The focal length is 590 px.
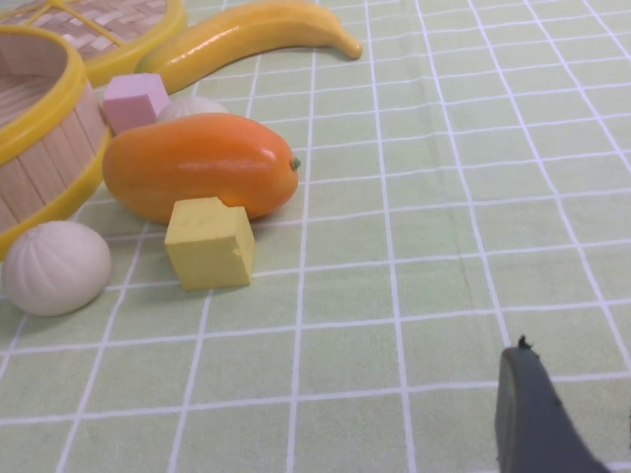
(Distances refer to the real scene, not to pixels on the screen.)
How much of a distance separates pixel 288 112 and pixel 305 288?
0.589 ft

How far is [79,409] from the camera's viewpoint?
0.27 metres

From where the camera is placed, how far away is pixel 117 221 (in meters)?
0.37

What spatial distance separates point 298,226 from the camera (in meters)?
0.34

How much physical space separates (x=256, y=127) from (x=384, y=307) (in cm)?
12.2

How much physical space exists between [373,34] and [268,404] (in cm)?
36.5

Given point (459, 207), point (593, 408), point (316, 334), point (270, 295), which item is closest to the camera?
point (593, 408)

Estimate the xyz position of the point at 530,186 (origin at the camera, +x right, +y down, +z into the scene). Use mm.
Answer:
(123, -29, 337)

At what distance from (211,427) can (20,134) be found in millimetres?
202

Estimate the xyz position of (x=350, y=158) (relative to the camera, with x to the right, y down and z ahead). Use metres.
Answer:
(0.022, -0.050, 0.384)

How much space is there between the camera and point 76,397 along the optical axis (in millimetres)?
275

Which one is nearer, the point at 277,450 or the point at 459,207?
the point at 277,450

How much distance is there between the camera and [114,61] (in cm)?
50.6

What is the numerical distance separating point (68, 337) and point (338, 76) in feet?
0.92

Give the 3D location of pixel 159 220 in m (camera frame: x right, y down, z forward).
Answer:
(-0.088, -0.009, 0.344)

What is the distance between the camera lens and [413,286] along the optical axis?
29.3 centimetres

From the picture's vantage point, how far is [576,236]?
30.2 cm

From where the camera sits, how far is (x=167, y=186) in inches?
12.81

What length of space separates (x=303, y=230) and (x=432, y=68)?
198 mm

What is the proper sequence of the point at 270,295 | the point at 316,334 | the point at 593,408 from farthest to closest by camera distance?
the point at 270,295
the point at 316,334
the point at 593,408

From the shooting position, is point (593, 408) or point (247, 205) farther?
point (247, 205)

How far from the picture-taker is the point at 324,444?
0.780 ft

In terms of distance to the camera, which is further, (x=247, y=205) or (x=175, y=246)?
(x=247, y=205)
